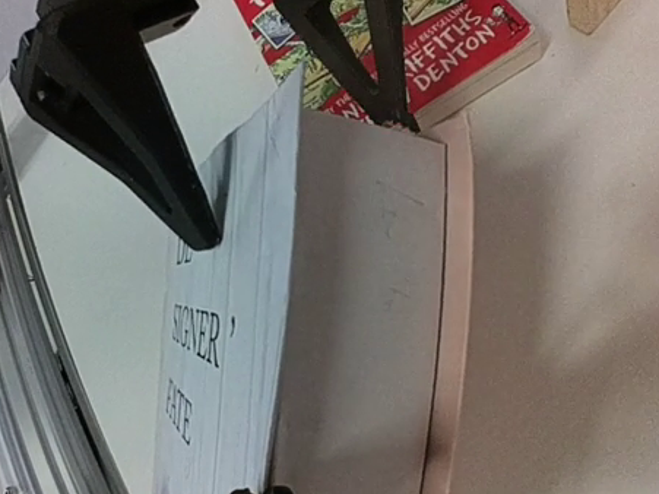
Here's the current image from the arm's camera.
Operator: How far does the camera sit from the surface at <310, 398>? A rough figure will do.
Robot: around 0.10 meters
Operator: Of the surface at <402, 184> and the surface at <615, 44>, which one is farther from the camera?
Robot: the surface at <615, 44>
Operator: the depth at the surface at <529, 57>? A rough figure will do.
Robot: around 0.23 meters
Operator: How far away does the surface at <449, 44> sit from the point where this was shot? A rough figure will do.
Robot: around 0.23 meters
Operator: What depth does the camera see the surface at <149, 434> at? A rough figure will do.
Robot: around 0.27 meters
